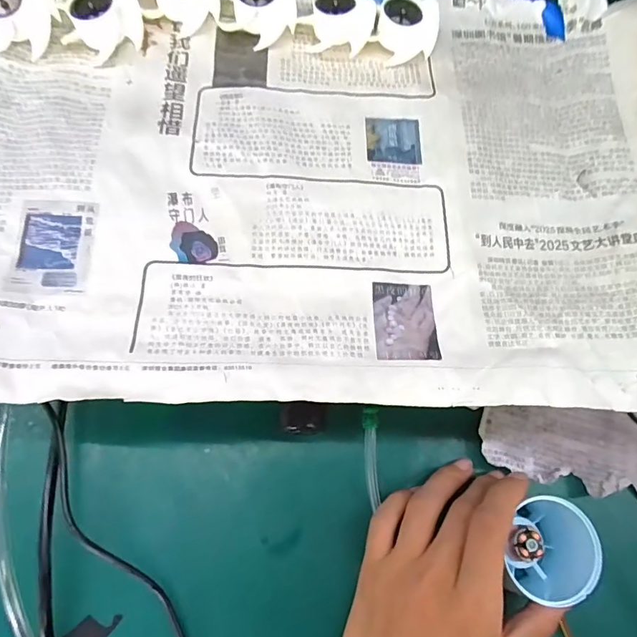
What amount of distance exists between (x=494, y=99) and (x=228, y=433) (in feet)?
0.813

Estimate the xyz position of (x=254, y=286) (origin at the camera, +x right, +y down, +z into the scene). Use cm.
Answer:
(-3.0, -1.4, 21.3)

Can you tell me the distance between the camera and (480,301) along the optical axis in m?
0.217

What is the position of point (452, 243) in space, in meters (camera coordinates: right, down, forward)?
(0.068, -0.037, 0.227)

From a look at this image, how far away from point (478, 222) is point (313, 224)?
0.085 metres

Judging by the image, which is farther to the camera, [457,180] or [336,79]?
[336,79]

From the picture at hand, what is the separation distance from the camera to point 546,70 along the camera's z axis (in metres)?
0.279

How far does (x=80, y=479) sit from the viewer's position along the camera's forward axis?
0.860 ft

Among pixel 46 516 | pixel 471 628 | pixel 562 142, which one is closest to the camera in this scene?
pixel 471 628

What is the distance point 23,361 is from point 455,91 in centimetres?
26.0

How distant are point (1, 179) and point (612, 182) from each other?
12.21 inches

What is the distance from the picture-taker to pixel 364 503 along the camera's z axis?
9.80 inches

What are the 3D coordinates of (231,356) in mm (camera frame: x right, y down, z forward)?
(-38, 17, 194)

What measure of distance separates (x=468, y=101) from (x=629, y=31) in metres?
0.104

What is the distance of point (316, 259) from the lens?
21.9 cm

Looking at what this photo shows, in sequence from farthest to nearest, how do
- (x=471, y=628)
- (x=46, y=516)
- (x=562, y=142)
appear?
(x=562, y=142)
(x=46, y=516)
(x=471, y=628)

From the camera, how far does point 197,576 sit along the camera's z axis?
240 mm

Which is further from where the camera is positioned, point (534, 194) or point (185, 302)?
point (534, 194)

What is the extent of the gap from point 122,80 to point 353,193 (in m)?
0.140

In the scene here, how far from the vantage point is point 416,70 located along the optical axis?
271 millimetres

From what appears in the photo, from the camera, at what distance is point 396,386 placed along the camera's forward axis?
188 mm

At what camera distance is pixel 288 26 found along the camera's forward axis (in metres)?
0.272

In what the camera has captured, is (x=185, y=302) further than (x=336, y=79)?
No
